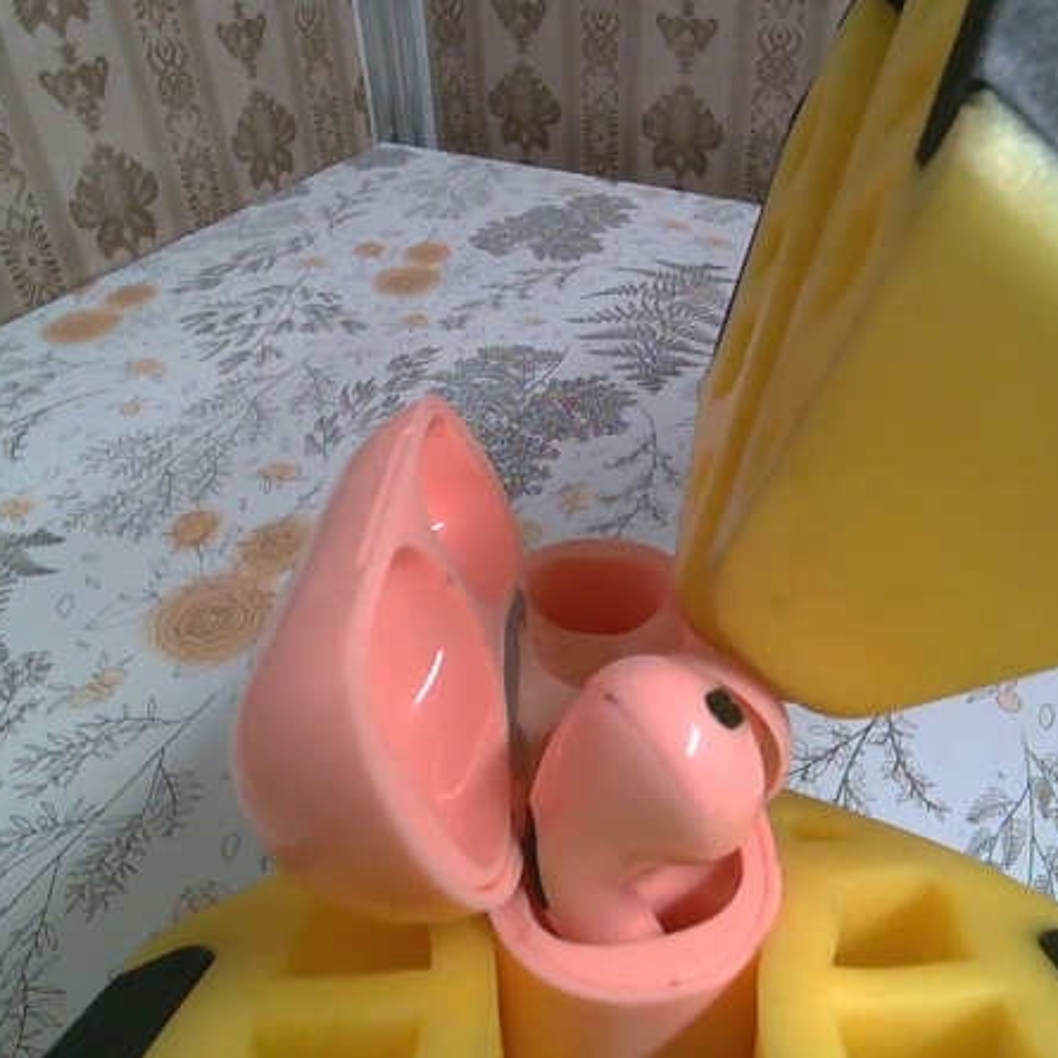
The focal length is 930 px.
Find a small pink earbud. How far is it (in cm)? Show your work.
Pixel: (655, 778)
Opposite edges: (552, 740), (722, 857)
Size in the image = sqrt((722 - 552)^2 + (857 - 740)^2) = 206 px
Physical size: about 1.4 cm
Distance = focal length * physical size / size in the image = 930 * 1.4 / 206 = 6.3 cm
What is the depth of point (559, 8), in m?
0.710
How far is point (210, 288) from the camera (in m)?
0.552
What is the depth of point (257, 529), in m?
0.377
